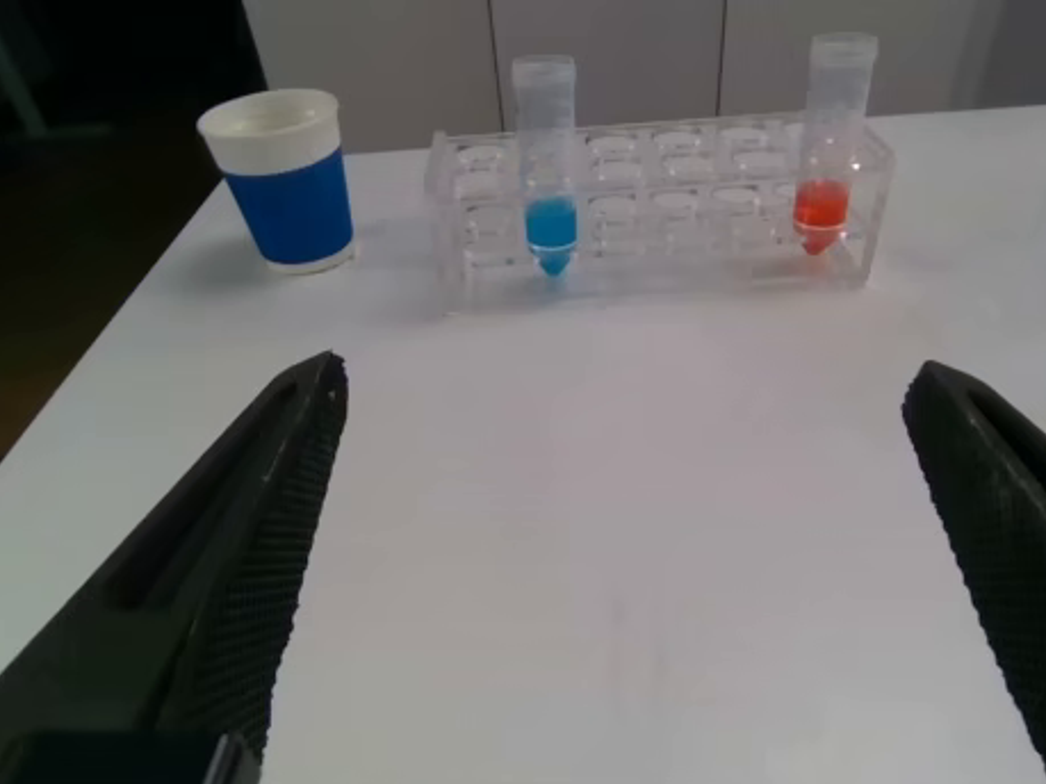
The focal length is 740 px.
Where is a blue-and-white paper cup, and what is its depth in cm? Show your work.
Location: (304, 208)
Opposite edges: (264, 91), (287, 270)
Span in pixels = √((287 − 264)² + (270 − 91)²) = 180 px
True span ≈ 10.8 cm
Distance from the camera = focal length × true span ÷ span in pixels = 740 × 10.8 ÷ 180 = 44.4 cm
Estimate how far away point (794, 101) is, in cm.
124.7
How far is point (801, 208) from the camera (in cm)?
39.5
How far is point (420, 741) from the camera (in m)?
0.23
